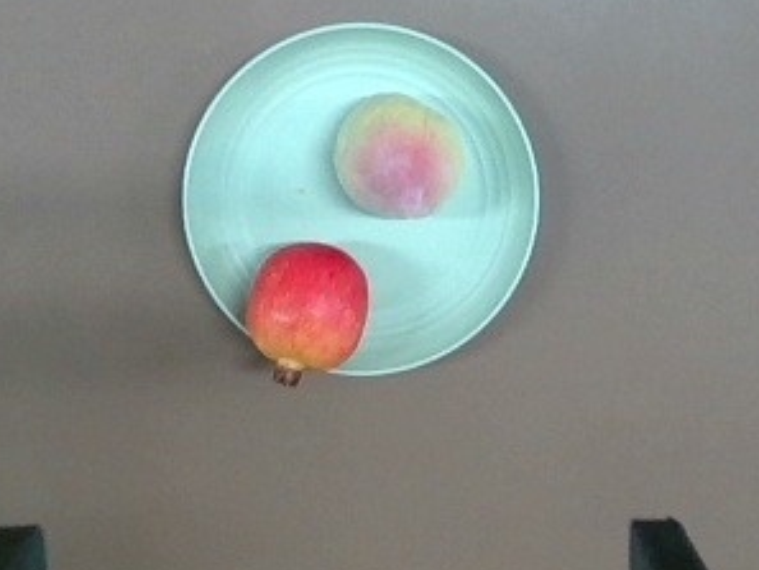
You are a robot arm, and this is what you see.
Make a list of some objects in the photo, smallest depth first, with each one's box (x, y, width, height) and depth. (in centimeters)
peach: [335, 95, 130, 122]; 59.0 cm
light green plate: [184, 23, 355, 353]; 64.2 cm

